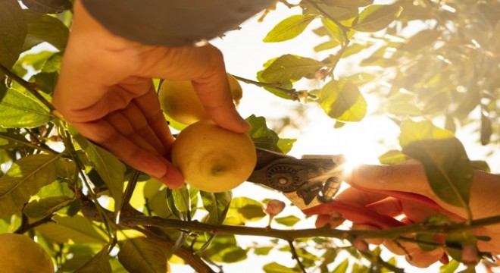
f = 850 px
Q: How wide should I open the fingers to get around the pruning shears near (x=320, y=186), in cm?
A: 5.1
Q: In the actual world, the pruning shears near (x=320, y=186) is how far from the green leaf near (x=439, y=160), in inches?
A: 5.8
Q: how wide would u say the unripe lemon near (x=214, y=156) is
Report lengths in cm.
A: 6.6
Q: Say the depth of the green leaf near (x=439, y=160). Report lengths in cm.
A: 59.0
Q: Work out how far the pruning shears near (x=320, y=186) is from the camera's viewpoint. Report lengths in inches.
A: 28.2
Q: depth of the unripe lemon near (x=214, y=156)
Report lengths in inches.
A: 26.0
